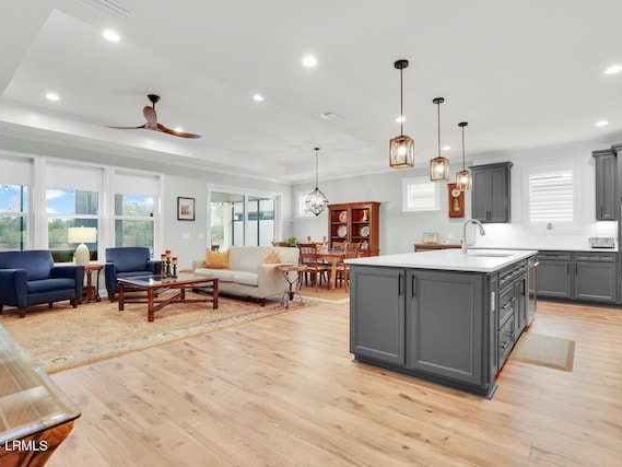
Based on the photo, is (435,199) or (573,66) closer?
(573,66)

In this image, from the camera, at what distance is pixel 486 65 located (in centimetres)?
322

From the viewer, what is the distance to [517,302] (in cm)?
341

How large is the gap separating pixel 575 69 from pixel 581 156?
329 centimetres

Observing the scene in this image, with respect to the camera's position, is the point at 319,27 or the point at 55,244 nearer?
the point at 319,27

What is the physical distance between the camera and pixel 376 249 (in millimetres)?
8198

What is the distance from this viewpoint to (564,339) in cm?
370

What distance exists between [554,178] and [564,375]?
446cm

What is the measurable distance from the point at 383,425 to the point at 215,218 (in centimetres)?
733

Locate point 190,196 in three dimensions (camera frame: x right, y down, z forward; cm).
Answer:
(-264, -81, 766)

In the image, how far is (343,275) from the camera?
740 cm

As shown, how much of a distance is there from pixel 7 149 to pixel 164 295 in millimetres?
3201

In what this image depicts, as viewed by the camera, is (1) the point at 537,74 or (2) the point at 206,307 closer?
(1) the point at 537,74

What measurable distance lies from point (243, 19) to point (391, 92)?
1888mm

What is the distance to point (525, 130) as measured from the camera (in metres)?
5.20

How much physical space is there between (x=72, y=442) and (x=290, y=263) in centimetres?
425

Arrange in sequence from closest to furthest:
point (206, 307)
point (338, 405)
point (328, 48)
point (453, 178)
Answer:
point (338, 405)
point (328, 48)
point (206, 307)
point (453, 178)

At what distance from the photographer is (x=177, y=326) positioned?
4177 mm

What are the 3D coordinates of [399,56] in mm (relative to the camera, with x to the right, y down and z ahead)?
(774, -1549, 3062)

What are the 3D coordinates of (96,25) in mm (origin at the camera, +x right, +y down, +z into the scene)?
(-1564, -1516, 2550)

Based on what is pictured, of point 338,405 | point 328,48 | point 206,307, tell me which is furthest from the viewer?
point 206,307

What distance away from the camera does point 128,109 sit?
4.96 m

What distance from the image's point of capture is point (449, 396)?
246 centimetres
